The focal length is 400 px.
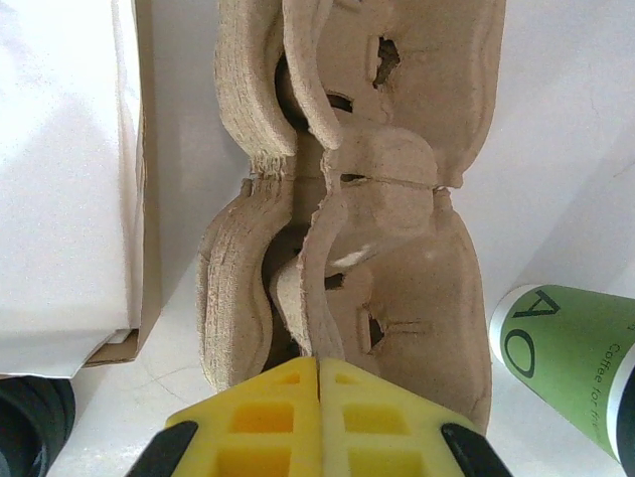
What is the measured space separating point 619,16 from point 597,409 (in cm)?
24.3

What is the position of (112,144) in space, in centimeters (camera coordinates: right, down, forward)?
(-8.7, -4.0, 16.6)

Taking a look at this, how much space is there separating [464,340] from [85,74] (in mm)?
188

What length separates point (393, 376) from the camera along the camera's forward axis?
15.9 centimetres

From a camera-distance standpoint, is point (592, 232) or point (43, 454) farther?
point (592, 232)

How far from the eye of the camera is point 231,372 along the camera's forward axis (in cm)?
12.2

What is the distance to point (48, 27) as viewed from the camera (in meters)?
0.157

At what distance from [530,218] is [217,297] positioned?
0.218m

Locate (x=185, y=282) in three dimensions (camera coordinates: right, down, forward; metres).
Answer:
(-0.072, 0.024, 0.215)

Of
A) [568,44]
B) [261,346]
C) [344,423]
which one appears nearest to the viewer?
[344,423]

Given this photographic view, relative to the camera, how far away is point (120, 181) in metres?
0.169

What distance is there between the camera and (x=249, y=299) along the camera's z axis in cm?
12.6

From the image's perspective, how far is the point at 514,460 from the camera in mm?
281

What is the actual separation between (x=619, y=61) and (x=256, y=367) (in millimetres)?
299

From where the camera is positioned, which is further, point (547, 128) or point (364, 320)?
point (547, 128)

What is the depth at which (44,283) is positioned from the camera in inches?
6.68

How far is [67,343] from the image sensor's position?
0.165m
